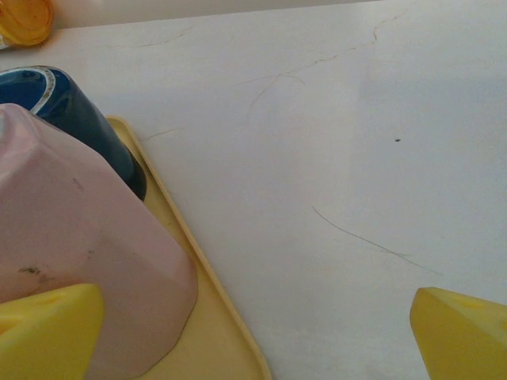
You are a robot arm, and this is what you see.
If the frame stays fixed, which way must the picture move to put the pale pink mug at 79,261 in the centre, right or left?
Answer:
right
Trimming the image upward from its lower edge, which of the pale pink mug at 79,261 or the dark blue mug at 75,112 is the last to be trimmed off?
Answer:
the dark blue mug
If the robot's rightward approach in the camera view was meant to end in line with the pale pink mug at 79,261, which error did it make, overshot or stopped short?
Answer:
overshot
